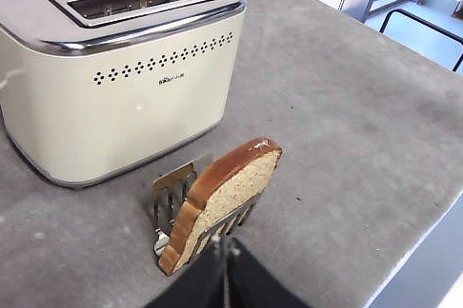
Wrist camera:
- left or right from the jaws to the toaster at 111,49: Left.
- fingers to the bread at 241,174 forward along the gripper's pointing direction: 20 centimeters.
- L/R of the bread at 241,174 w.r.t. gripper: Right.
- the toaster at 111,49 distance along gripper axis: 26 centimeters.
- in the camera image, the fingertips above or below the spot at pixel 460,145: Below.
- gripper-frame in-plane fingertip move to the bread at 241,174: 1 centimeter right, 5 centimeters down.
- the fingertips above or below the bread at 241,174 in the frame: Below.
